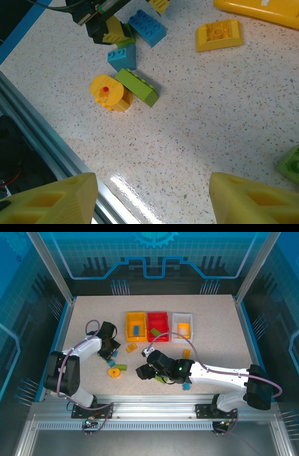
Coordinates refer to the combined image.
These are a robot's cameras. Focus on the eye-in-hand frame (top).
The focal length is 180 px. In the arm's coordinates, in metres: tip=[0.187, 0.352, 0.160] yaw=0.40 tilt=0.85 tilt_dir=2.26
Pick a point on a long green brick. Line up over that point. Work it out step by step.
Long green brick: at (137, 87)
Going straight down, the gripper lands at: (190, 180)
Error right in the picture ≈ -0.057 m
Error up in the picture ≈ 0.122 m
Picture right, in the arm's axes = (cos(yaw), sin(yaw)) = (cos(0.40), sin(0.40)) = (0.921, 0.389)
Picture up, in the arm's axes = (-sin(yaw), cos(yaw)) = (-0.389, 0.921)
Move = error right × picture right + error up × picture up = -0.057 × (0.921, 0.389) + 0.122 × (-0.389, 0.921) = (-0.100, 0.090) m
Goal = tip + move = (0.187, 0.352) + (-0.100, 0.090) = (0.087, 0.442) m
Distance to move = √((-0.100)² + 0.090²) = 0.135 m
Lined up before moving (within 0.02 m)? 0.135 ≥ 0.02, so no
